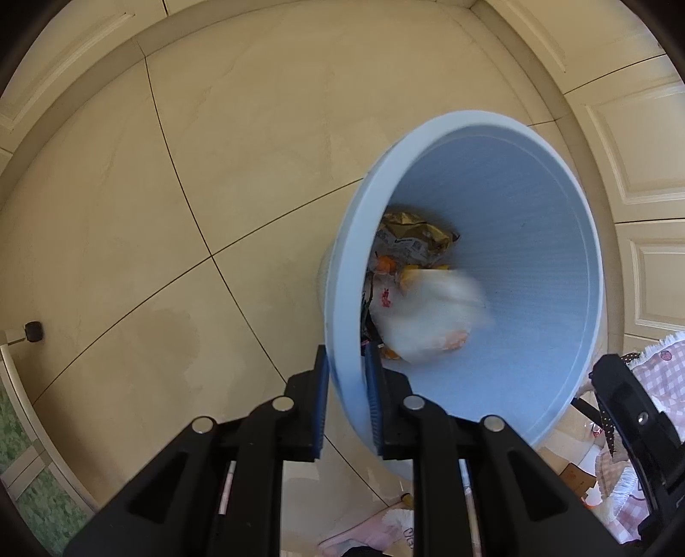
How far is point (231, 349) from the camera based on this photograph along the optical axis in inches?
12.61

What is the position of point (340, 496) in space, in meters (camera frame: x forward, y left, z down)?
(0.372, 0.008, 0.389)

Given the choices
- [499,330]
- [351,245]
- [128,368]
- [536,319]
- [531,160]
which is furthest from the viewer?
[128,368]

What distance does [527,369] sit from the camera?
194mm

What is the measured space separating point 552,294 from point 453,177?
5.64 inches

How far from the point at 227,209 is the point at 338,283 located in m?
0.285

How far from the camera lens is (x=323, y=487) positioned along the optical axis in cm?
36.3

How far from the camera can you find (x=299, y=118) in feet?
1.067

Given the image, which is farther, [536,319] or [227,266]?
[227,266]

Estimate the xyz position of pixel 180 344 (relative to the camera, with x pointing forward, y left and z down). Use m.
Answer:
(0.303, 0.224, 0.080)

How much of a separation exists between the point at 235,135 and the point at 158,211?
0.500 ft

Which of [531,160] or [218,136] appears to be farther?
[218,136]

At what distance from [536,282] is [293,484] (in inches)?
18.17

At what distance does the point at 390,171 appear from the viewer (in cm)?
9.4

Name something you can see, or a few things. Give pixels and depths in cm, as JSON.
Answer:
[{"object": "light blue trash bin", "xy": [557, 265], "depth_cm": 18.2}]

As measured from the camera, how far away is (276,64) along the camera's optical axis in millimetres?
309

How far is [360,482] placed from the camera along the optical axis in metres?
0.377

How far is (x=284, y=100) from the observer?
1.043ft
